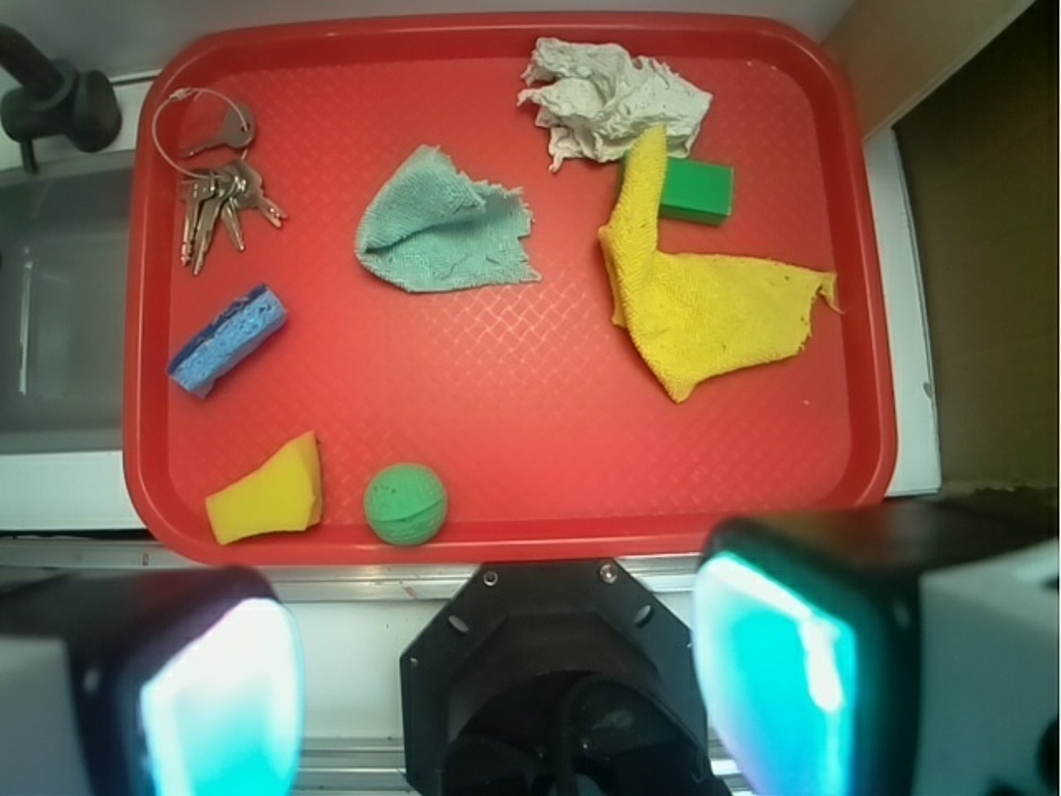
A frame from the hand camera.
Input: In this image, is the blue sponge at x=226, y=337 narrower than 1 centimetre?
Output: No
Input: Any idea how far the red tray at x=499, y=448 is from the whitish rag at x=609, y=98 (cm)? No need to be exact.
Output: It's about 19 centimetres.
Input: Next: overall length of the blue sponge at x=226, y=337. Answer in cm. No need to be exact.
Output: It comes to about 7 centimetres.
